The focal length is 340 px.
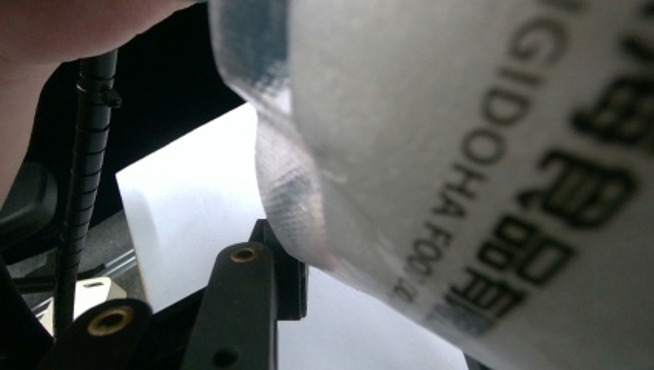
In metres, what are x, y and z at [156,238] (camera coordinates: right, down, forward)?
(-0.156, 0.049, 0.306)

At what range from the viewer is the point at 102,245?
4.169 ft

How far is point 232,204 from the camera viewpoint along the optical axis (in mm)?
311

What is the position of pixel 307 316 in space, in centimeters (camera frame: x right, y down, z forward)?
(-1.2, 8.8, 22.2)

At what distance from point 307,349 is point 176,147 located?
286mm

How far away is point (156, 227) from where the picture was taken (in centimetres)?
31.5

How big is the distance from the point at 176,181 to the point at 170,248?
8.6cm

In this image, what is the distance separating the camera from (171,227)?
310mm

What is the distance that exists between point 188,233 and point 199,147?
121 millimetres

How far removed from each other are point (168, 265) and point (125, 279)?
1084 mm

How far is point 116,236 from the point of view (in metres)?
1.280

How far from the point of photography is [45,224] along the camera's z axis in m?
0.246

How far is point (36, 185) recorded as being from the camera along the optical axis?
25.0 centimetres

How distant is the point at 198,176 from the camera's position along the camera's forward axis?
13.70 inches

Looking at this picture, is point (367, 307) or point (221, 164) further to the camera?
point (221, 164)

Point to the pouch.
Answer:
(465, 154)

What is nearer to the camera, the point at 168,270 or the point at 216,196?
the point at 168,270

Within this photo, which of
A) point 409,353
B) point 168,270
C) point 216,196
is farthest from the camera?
point 216,196
